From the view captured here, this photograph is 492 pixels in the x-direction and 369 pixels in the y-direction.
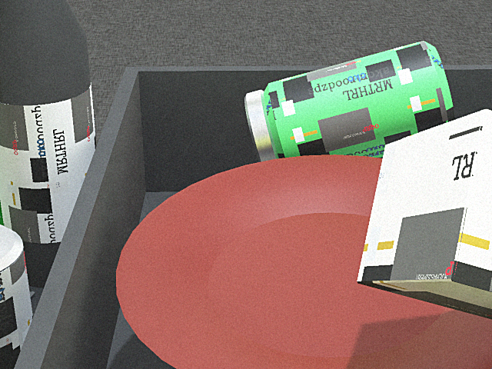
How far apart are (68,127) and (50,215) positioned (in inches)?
2.74

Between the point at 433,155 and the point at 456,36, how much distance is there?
384.5 cm

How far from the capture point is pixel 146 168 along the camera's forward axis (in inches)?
32.09

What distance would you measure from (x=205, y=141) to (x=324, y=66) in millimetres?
125

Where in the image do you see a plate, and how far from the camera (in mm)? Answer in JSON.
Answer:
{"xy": [280, 277], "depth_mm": 537}

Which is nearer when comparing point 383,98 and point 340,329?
point 340,329

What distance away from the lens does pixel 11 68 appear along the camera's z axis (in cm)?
60.9

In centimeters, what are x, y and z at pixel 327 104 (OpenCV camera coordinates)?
(5.8, -5.7, 64.2)

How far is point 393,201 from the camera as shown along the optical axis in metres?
0.42

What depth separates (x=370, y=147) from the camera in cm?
65.2

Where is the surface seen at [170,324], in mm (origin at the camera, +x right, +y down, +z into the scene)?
(-41, 76, 489)

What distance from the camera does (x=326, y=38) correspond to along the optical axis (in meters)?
4.07

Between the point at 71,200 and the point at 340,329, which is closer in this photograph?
the point at 340,329

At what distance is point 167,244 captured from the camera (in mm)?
558

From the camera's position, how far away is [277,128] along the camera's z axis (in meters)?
0.65

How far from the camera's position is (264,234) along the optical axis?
1.898 feet

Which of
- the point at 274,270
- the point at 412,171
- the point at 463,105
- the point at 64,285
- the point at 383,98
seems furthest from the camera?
the point at 463,105

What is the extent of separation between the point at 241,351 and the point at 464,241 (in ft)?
0.54
